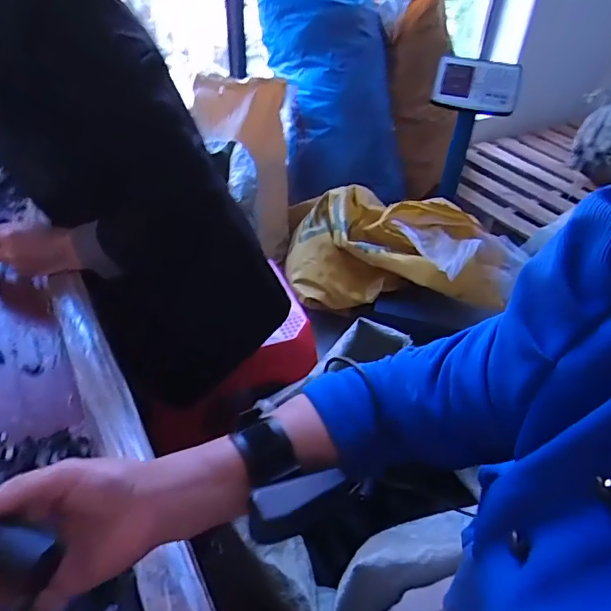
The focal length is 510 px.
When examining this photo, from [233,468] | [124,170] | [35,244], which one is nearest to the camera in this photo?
[233,468]

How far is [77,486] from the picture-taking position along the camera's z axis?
29.7 cm

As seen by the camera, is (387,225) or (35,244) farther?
(387,225)

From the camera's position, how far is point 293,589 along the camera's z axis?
1.616ft

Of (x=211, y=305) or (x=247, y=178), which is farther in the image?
(x=247, y=178)

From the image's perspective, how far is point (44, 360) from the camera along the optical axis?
57.9 cm

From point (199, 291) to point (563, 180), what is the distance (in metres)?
2.21

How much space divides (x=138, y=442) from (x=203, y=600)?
15.9 cm

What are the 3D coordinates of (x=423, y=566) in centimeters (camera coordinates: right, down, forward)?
(12.4, 27.4, 53.2)

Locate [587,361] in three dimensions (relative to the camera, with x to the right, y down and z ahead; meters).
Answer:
(0.123, 0.024, 0.221)

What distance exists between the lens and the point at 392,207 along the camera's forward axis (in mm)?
1534

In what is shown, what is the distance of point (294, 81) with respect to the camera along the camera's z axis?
1.79 metres

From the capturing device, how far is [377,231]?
1.51m

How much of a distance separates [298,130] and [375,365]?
5.389 feet

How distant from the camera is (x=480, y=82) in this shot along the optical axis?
1.60 meters

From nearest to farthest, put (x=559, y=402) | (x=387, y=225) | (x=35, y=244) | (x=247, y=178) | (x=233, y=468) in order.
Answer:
(x=559, y=402) < (x=233, y=468) < (x=35, y=244) < (x=247, y=178) < (x=387, y=225)

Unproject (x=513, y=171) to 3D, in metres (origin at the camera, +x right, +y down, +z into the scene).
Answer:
(1.004, -0.646, 2.443)

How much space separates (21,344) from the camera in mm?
597

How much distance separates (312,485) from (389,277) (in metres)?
1.34

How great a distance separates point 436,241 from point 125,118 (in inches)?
44.59

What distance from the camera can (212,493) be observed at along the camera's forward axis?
32.7 centimetres

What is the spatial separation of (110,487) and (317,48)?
66.00 inches

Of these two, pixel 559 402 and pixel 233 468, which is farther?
pixel 233 468
